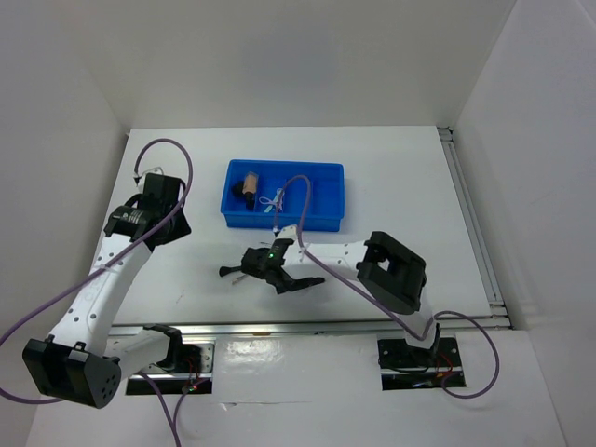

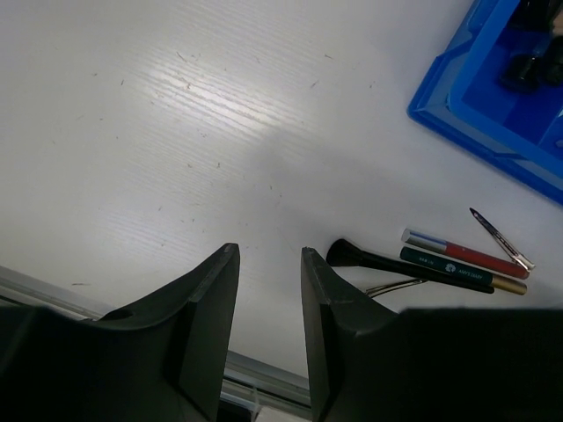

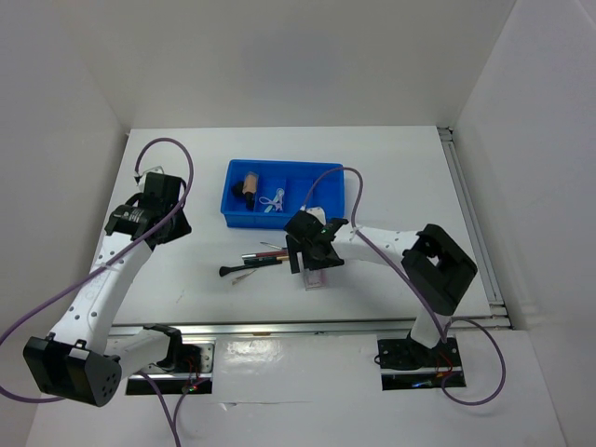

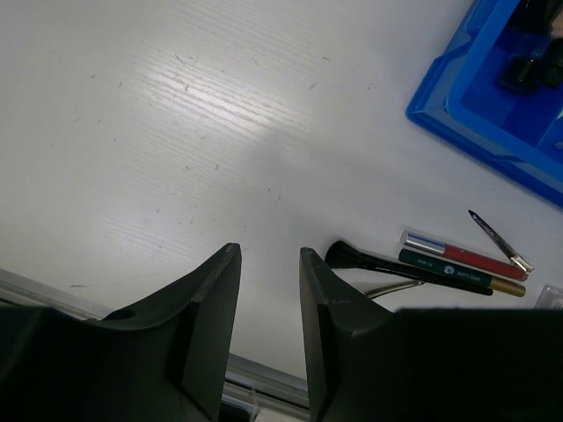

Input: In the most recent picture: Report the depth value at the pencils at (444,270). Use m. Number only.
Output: 0.331
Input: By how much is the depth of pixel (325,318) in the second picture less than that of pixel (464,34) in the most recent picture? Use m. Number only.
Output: 0.191
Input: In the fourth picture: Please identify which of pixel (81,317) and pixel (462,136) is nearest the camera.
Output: pixel (462,136)
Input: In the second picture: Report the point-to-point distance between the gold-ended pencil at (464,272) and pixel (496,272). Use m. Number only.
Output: 0.041
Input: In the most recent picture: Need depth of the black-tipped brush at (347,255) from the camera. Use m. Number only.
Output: 0.327
